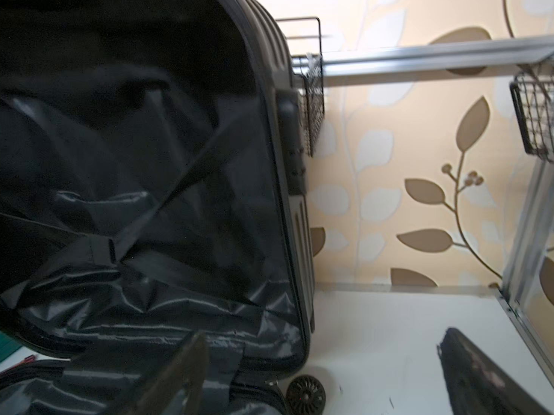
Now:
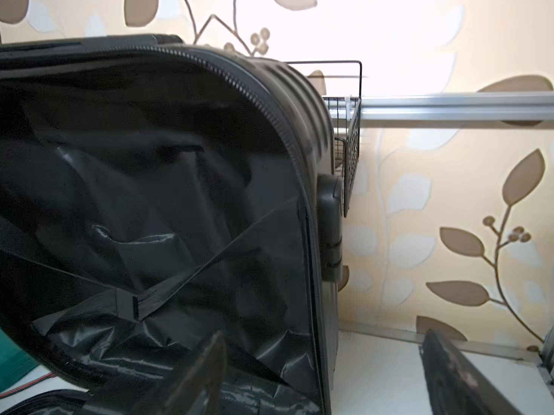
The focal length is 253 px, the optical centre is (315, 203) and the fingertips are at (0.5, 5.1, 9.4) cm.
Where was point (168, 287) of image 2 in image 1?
[141, 224]
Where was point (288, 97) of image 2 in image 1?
[247, 5]
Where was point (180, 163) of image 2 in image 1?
[147, 106]
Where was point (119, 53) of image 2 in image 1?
out of view
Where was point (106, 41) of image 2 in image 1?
out of view
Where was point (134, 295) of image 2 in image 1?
[109, 237]
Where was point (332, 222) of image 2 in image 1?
[293, 130]
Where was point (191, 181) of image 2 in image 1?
[159, 122]
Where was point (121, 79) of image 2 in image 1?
out of view
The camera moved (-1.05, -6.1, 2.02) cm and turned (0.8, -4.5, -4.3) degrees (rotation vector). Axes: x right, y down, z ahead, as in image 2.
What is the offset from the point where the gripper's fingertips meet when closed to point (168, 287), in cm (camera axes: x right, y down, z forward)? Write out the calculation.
In image 1: (141, 224)
Lens distortion: small
Corrected for the turn = (141, 224) rotated by (-0.8, 4.5, 4.3) degrees = (168, 215)
Parallax in y = 215 - 287 = -72 px
Pixels from centre = 215 - 203 = 12 px
Depth = (focal length * move down - pixels from centre * move ahead) / parallax = (253 * (-6.1) - 12 * 2.02) / (-72) = (-1543.3 - 24.24) / (-72) = -1567.54 / (-72) = 21.8 cm
Right of the camera: about -12.7 cm
Down from the camera: about 6.8 cm
From the fingertips = (right, down, depth) - fingertips = (-12.7, 6.8, 21.8) - (0.5, 5.1, 9.4) = (-13.2, 1.7, 12.4) cm
Is that point where the fingertips would close? no
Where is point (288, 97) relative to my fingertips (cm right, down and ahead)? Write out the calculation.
In image 1: (247, 5)
Lens distortion: small, but non-square pixels can throw off triangulation
Depth: about 12.5 cm
Right of the camera: about -1.3 cm
Down from the camera: about -4.9 cm
From the fingertips = (right, down, depth) - fingertips = (-1.3, -4.9, 12.5) - (0.5, 5.1, 9.4) = (-1.8, -10.0, 3.1) cm
Is that point where the fingertips would close? no
